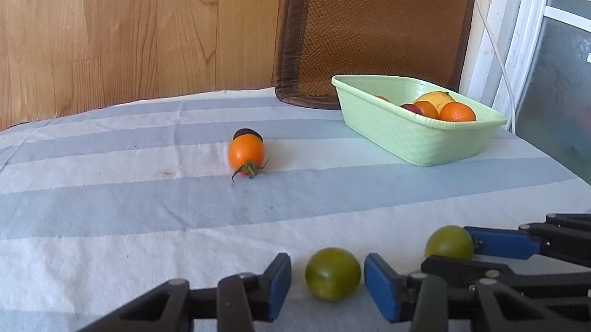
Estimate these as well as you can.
will need to grip the small round dull-green fruit at (332, 270), how wide is it
Give it in cm. It measures about 2.8 cm.
What distance separates the orange tomato at (456, 112) from the camera? Give it in cm. Roughly 29.0 cm from the viewpoint.
Checking: how far is the small round dull-green fruit at (332, 270) from my camera right now? Give it in cm. The depth is 14.8 cm.
